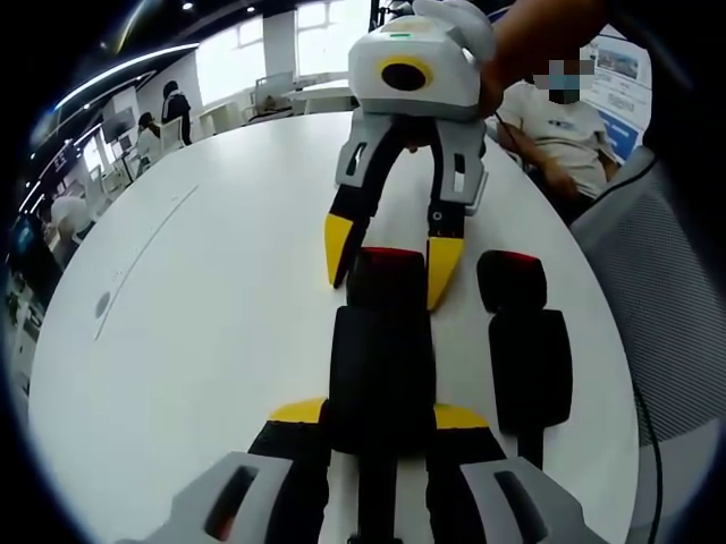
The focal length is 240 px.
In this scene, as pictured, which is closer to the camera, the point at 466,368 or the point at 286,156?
the point at 466,368

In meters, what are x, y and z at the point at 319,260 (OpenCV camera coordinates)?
(-0.044, -0.024, 0.190)

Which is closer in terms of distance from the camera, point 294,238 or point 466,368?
point 466,368

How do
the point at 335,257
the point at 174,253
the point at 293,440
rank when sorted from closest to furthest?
the point at 293,440 → the point at 335,257 → the point at 174,253

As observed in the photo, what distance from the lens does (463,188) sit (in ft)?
0.439

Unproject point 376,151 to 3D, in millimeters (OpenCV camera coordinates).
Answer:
(2, -98, 149)

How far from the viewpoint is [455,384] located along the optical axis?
0.132m

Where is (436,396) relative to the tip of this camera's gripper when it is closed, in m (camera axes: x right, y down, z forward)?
(0.033, 0.003, 0.011)

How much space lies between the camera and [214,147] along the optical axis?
1.444ft

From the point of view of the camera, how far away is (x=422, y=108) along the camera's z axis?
120 millimetres

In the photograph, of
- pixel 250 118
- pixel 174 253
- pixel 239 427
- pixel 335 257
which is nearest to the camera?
pixel 239 427

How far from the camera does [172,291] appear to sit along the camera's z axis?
0.168 m

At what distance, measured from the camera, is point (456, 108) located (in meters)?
0.110

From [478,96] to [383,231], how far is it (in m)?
0.141

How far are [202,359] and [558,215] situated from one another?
434 millimetres

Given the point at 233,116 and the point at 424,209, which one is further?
the point at 233,116

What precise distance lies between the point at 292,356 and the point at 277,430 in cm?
6.7

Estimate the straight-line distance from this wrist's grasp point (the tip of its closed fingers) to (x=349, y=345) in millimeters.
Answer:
35

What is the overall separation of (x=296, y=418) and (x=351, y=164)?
0.525ft

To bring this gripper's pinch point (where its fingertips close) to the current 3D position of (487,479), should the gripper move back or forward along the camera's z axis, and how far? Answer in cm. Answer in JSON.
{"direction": "back", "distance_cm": 6.8}

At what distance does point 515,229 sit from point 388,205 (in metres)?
0.143

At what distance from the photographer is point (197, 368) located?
5.09 inches

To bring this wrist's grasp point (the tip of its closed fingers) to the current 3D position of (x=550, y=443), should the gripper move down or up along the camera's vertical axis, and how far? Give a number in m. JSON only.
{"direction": "down", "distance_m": 0.043}

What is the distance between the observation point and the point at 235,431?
0.108 meters

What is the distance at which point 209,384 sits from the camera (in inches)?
4.87

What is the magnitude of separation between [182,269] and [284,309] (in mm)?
137

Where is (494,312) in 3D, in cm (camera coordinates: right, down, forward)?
(8.5, 1.6, 15.5)
